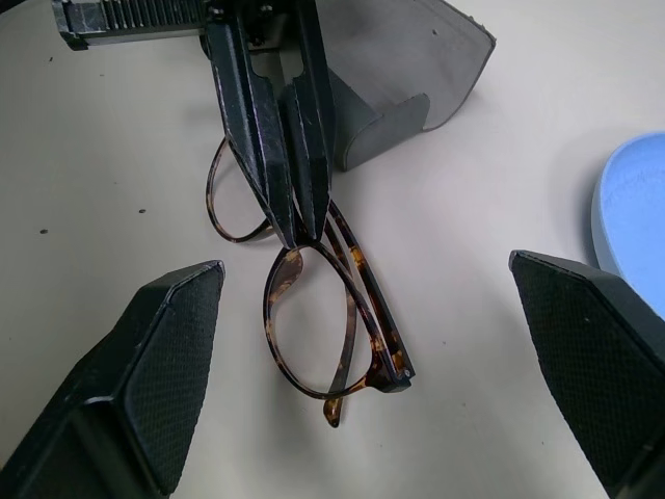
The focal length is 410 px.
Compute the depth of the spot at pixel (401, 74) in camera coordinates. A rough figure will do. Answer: ~0.24m
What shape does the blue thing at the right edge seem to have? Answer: It has a rounded, curved outline, like part of a bowl or dish.
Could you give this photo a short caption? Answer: Robot gripper at a pair of tortoiseshell glasses
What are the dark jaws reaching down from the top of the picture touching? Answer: Tortoiseshell-patterned glasses
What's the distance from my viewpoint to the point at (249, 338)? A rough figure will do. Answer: ~0.15m
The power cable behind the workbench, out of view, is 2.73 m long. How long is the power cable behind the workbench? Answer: 2.73 m
